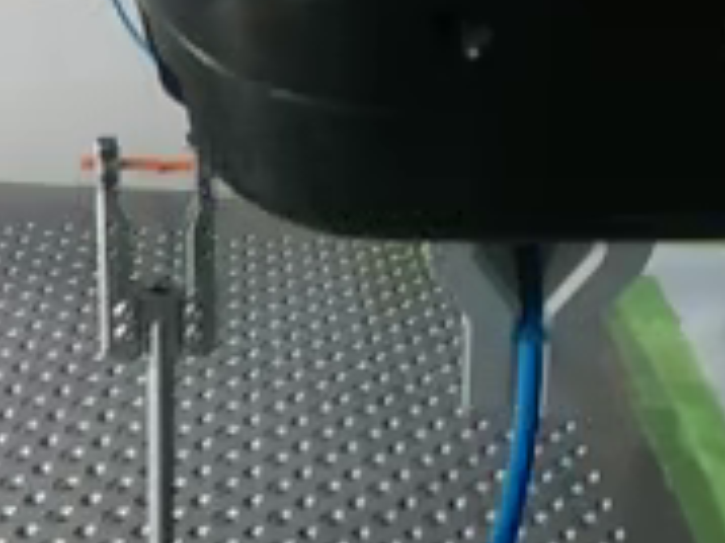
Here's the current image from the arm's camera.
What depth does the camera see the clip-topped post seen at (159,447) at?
roughly 37.3 centimeters
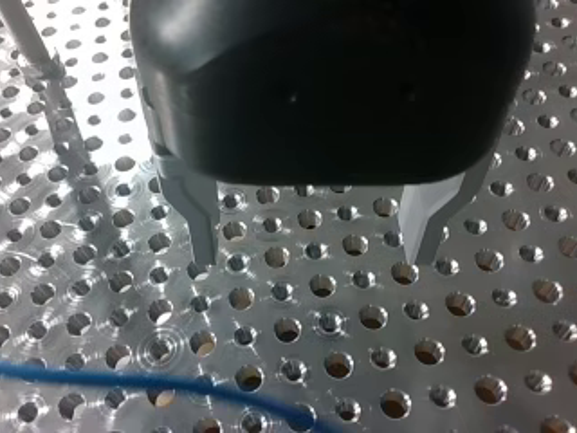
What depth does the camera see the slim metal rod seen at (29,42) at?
roughly 25.4 centimeters
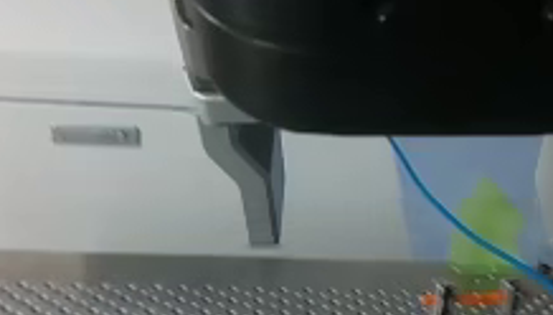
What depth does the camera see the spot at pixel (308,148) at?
roughly 112.1 centimeters
